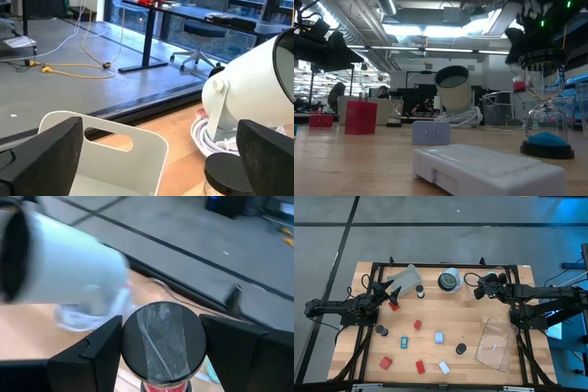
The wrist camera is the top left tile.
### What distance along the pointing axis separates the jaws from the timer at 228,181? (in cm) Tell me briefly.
About 7.3 cm, forward only.

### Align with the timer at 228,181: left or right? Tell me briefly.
Looks like right.

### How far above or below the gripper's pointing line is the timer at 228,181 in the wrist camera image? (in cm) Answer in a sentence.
I'd say 8.7 cm down.

